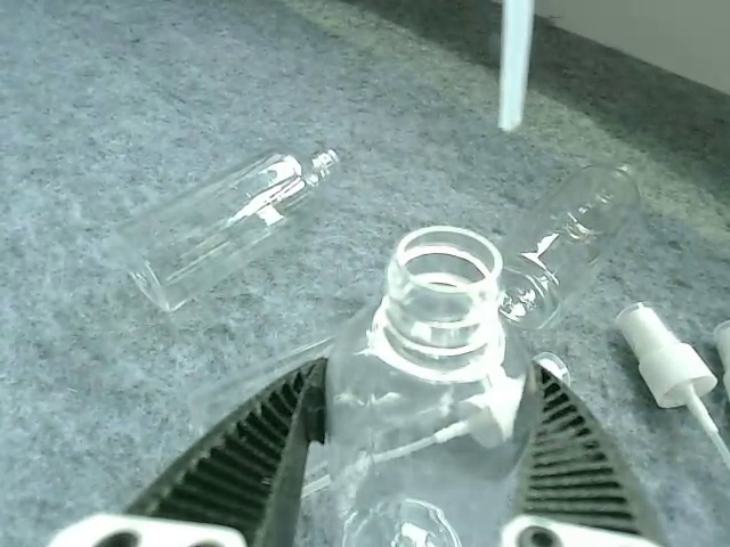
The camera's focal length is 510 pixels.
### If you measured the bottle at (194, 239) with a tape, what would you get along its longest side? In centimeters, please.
13.1cm

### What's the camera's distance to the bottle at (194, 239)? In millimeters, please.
252mm

